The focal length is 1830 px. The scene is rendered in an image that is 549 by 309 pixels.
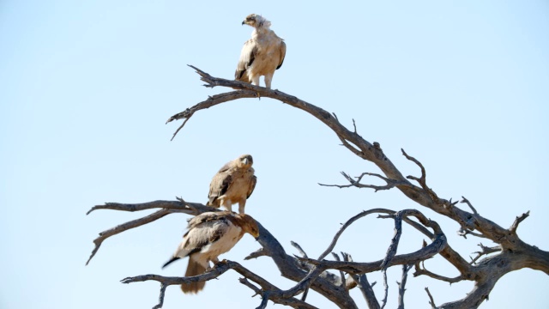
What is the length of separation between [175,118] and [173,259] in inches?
96.2

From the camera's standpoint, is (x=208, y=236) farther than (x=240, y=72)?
No

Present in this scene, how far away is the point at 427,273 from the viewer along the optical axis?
62.3 feet

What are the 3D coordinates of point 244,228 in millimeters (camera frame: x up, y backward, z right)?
(-761, -18781, -303)

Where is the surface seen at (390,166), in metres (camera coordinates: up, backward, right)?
(-0.14, -20.86, 1.32)

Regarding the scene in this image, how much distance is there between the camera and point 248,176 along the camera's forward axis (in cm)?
2327

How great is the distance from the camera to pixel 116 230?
2078 centimetres

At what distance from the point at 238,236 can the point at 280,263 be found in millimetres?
3109

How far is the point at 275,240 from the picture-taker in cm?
2164

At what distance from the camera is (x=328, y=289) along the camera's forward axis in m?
20.6

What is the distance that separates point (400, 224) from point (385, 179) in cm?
211

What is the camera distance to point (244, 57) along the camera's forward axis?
24.2 m

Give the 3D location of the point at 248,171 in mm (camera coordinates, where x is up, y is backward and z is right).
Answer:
(-213, -23297, -333)

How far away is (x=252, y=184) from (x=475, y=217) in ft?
12.2

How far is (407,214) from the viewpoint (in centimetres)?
1781

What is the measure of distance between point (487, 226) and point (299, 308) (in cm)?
378

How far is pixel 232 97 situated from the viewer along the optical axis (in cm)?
2069

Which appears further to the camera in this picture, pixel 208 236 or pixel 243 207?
pixel 243 207

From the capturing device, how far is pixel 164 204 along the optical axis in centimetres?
2125

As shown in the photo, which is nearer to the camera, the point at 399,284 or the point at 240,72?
the point at 399,284

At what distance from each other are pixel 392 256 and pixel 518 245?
237 inches
